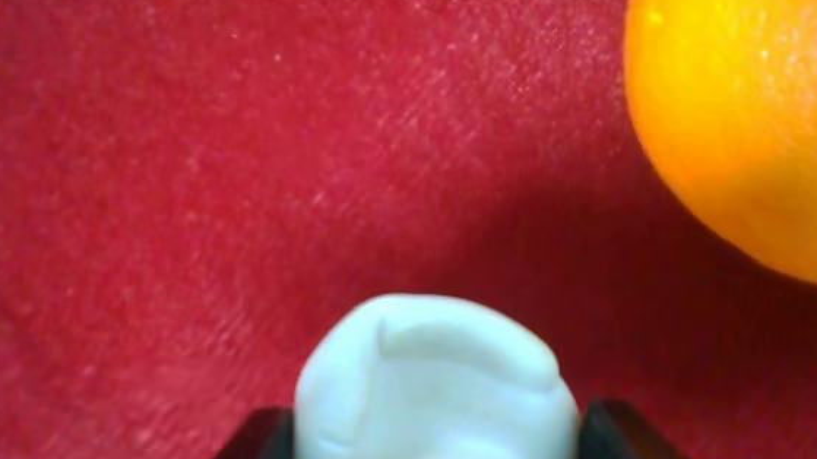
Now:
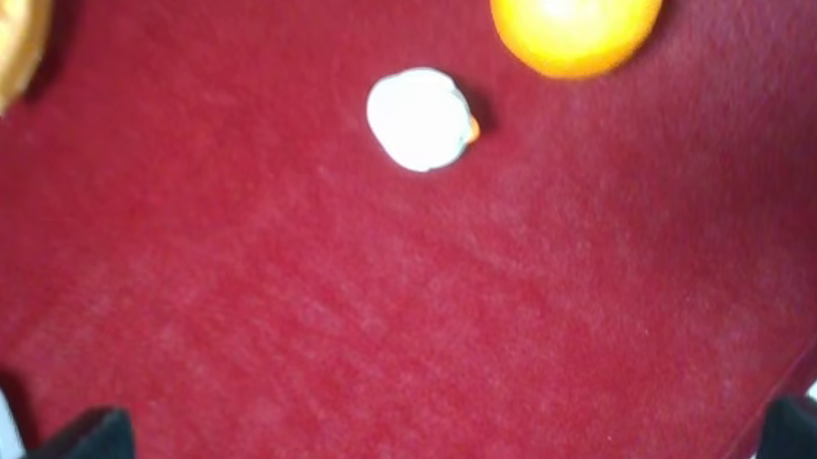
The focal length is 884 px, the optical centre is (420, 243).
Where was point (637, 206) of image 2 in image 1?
out of view
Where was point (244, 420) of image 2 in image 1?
out of view
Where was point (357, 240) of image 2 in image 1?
out of view
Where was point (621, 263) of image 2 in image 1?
out of view
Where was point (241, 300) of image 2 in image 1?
out of view
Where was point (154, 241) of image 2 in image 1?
out of view
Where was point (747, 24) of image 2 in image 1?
out of view
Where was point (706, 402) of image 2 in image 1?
out of view
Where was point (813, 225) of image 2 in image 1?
out of view
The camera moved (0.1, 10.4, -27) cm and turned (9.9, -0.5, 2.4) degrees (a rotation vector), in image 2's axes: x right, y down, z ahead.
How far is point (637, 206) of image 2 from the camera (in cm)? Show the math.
In image 1: out of view, so can't triangulate
Estimated depth ≈ 44.1 cm
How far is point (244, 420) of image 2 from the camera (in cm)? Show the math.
In image 1: out of view, so can't triangulate
Estimated depth ≈ 43.0 cm
